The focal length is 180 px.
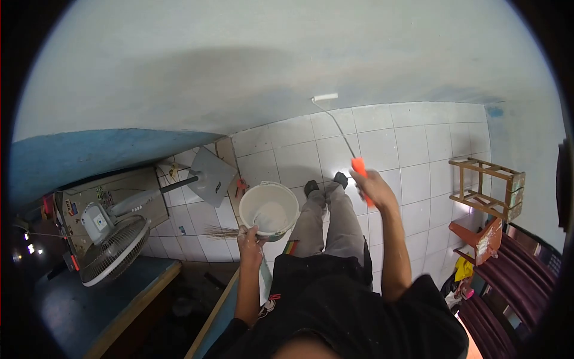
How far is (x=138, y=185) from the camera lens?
39.74 inches

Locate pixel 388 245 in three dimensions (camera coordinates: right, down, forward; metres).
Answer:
(0.228, 0.140, 0.368)

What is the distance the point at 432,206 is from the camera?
114.0 centimetres

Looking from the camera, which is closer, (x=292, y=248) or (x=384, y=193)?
(x=384, y=193)

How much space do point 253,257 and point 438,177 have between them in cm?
140.3

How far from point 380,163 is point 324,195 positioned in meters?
0.449

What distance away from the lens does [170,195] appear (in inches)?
52.07

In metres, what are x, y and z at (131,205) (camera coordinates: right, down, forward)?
(-0.663, 0.085, 0.550)

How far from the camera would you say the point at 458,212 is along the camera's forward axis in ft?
3.664

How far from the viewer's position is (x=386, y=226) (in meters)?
0.375

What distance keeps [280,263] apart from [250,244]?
11.4 centimetres

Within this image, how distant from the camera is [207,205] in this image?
1301 mm

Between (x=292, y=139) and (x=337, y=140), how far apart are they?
0.299m

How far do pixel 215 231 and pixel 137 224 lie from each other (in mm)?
911

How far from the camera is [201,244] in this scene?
4.541 feet

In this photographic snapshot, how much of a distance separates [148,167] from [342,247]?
1421mm

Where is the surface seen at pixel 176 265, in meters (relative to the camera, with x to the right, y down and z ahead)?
(-1.112, 0.780, 1.429)

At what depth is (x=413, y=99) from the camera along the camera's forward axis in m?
0.943

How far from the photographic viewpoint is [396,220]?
0.359 m
